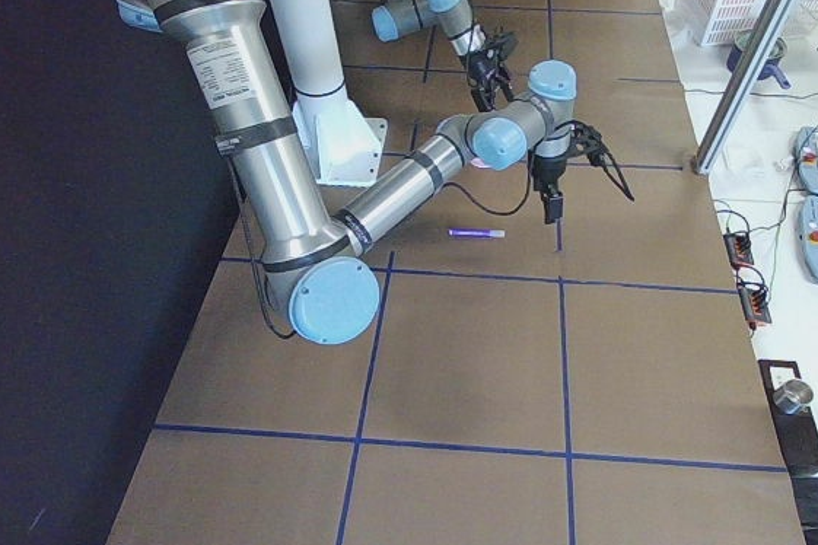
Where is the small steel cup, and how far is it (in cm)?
(792, 395), 108.4 cm
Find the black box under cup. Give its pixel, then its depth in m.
(799, 436), 1.066 m
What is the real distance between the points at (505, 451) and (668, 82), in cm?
128.5
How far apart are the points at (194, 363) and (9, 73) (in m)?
0.592
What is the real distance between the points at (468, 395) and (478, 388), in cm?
2.7
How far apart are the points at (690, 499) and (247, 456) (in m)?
0.811
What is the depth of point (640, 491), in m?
0.971
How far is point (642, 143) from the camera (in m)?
1.514
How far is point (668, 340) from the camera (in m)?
1.153
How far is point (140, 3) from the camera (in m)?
0.635
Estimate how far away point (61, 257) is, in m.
0.878
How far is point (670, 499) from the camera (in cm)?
96.3
